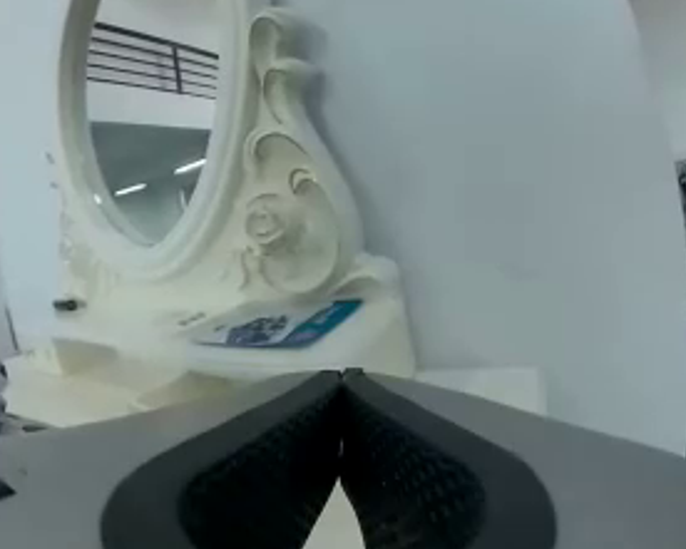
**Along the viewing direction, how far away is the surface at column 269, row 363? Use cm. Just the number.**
28.0

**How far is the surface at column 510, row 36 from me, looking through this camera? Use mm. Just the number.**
289

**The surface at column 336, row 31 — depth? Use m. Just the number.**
0.358

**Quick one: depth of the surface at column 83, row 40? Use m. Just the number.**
0.551

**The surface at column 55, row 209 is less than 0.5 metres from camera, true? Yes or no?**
no

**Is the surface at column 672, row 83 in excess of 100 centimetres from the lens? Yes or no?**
yes

